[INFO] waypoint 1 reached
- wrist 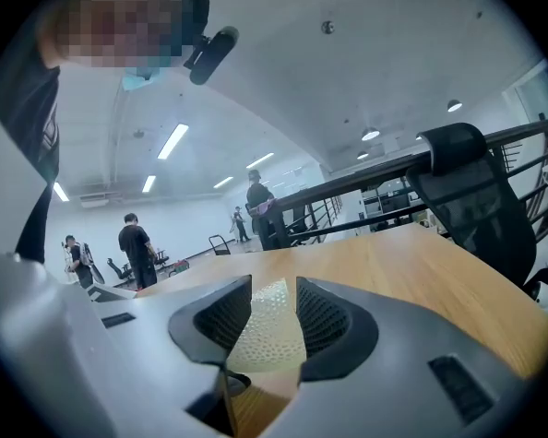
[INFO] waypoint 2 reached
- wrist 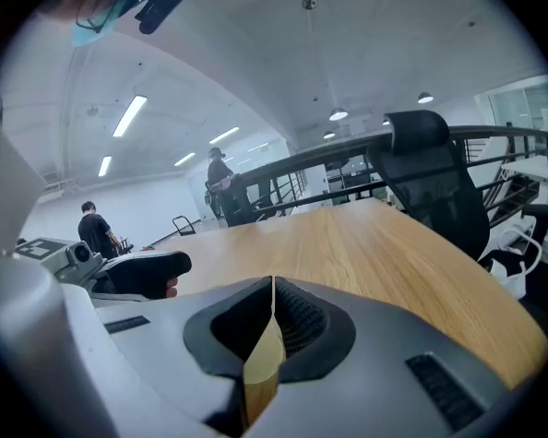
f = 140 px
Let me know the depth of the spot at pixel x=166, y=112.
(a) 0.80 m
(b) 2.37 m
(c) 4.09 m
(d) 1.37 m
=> b
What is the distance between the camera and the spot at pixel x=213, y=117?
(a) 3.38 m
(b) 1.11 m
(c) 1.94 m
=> a
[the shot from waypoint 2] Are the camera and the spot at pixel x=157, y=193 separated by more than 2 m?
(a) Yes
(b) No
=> a
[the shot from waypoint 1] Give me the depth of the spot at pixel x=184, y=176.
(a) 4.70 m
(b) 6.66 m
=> a
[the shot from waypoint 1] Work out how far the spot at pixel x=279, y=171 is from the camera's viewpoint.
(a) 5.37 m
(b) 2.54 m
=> a
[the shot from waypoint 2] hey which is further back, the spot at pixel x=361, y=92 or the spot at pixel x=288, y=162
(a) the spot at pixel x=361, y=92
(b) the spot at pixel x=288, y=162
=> a
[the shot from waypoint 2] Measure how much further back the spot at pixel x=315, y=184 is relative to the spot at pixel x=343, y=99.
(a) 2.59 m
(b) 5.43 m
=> a
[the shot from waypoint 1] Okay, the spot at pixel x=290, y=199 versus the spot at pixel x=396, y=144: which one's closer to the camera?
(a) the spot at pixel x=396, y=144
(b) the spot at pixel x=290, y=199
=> b
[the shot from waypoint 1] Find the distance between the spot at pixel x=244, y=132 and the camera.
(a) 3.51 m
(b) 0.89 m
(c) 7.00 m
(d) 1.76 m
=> a
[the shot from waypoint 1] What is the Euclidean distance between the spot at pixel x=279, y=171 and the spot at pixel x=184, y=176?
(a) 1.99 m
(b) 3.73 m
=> b
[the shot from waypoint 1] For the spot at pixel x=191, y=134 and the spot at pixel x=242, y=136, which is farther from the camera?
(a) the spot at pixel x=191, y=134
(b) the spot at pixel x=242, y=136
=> b
